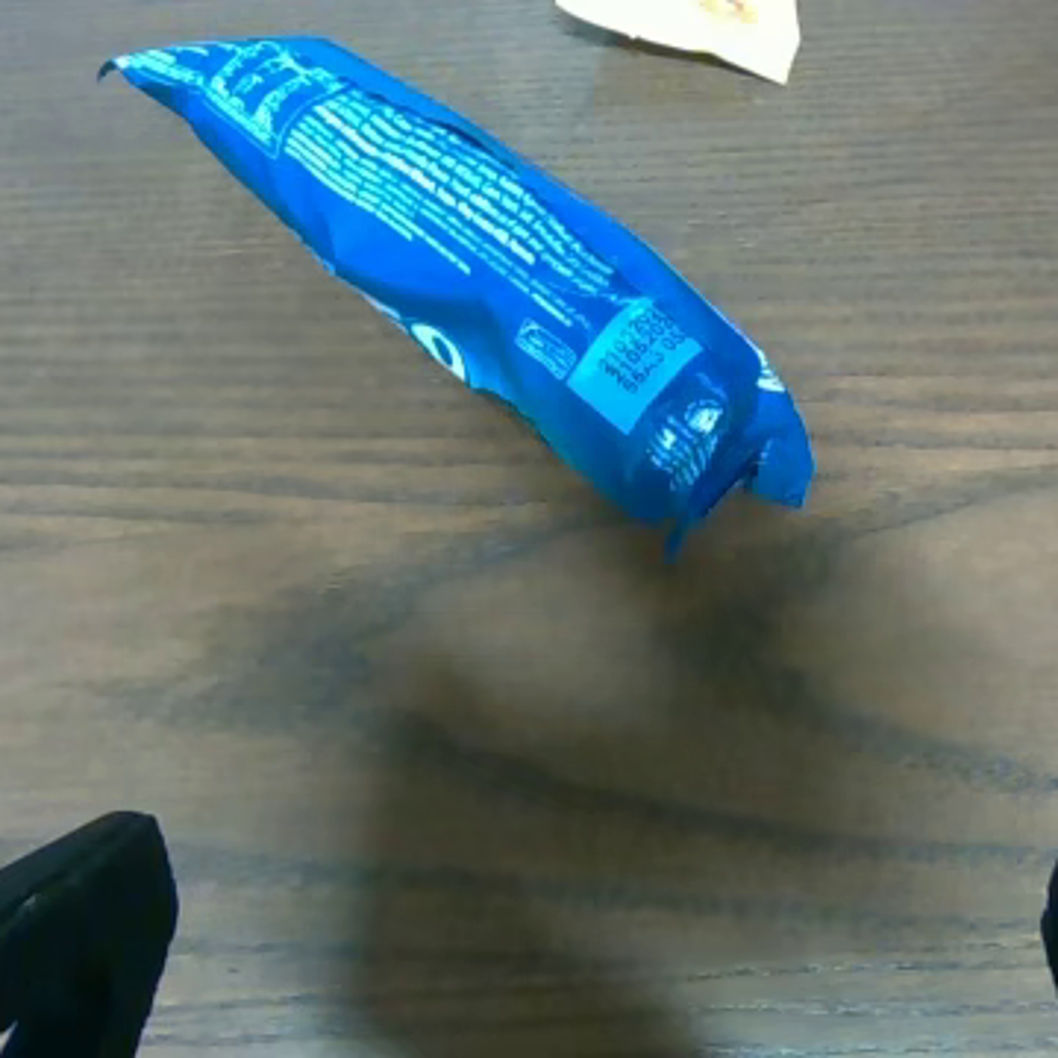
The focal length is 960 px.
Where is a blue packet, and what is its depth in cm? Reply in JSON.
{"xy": [512, 277], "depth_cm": 19.1}
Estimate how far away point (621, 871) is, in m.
0.19
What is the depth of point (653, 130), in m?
0.26
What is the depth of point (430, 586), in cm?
21.0
